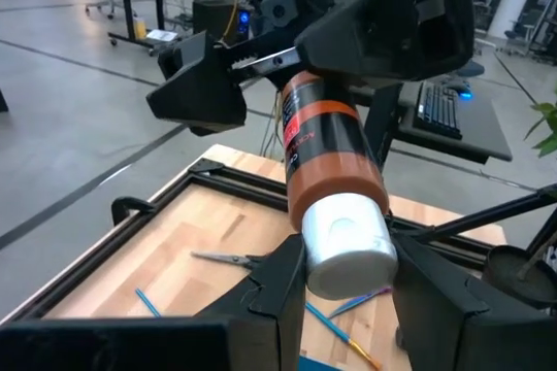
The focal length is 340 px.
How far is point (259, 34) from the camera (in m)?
0.207
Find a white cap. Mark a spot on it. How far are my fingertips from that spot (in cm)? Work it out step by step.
Where the fingertips would meet: at (349, 247), depth ≈ 11.0 cm
White cap: at (351, 251), depth ≈ 9.0 cm
Ahead = object depth − fingertip depth = 9.0 − 11.0 = -2.0 cm
Right of the fingertips ≈ -0.1 cm
Down from the fingertips ≈ -0.2 cm
Straight-line distance = √(ahead² + right² + down²) = √((-2.0)² + (-0.1)² + (-0.2)²) = 2.0 cm
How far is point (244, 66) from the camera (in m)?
0.208
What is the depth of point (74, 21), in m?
4.421
